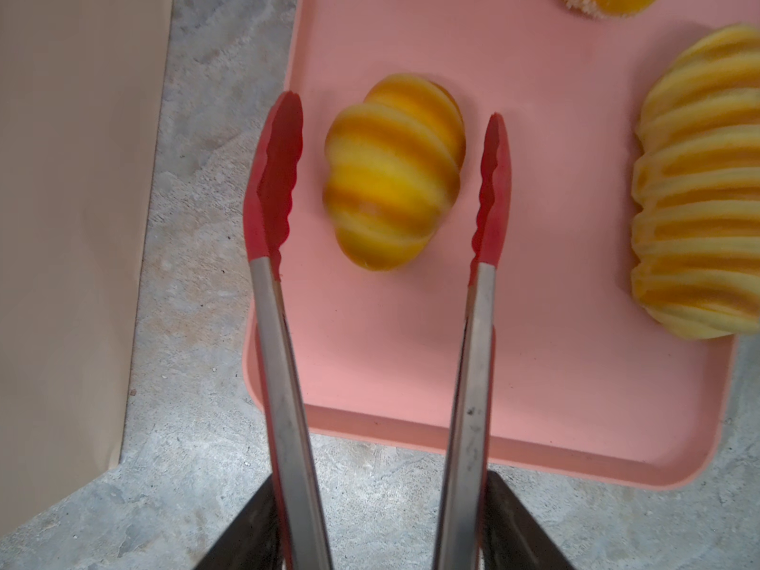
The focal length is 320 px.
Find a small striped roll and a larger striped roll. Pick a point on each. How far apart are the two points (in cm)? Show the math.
Small striped roll: pixel (394, 172), depth ≈ 13.6 cm
Larger striped roll: pixel (714, 188), depth ≈ 15.1 cm
Gap in the image plane ≈ 15.2 cm
Depth gap = 15.1 − 13.6 = 1.5 cm
Distance = √(gap in the image plane² + depth gap²) = √(15.2² + 1.5²) = 15.3 cm
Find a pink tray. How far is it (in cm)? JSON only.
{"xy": [558, 346], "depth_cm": 18.6}
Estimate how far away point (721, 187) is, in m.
0.15
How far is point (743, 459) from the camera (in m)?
0.20
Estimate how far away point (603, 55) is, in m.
0.18
